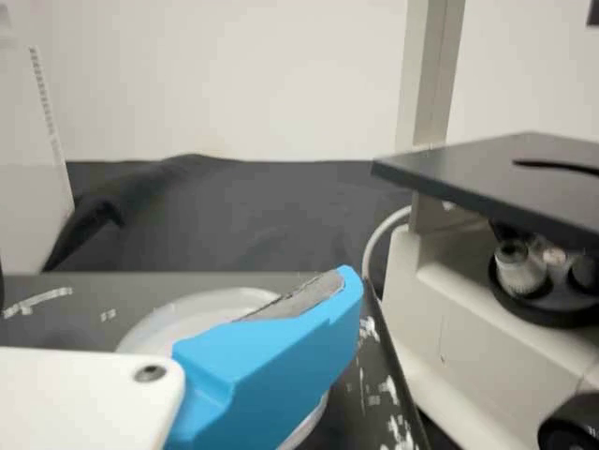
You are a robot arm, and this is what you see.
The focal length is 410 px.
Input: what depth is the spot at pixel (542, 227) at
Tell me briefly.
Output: It's 19.6 cm away.
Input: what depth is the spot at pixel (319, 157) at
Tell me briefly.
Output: It's 113.8 cm away.
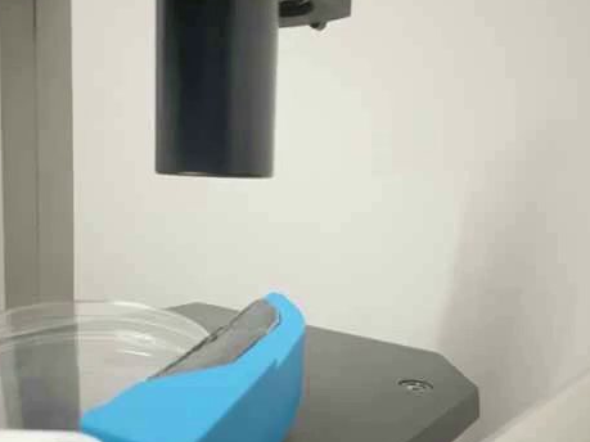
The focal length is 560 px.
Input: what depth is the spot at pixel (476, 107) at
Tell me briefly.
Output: It's 46.0 cm away.
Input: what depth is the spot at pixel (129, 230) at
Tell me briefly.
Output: It's 66.3 cm away.
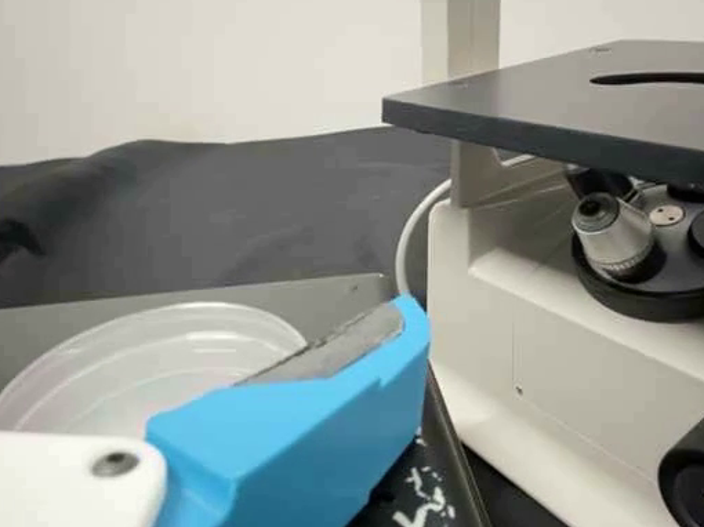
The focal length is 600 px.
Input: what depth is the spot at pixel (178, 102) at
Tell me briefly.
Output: It's 108.6 cm away.
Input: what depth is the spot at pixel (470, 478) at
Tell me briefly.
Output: It's 17.4 cm away.
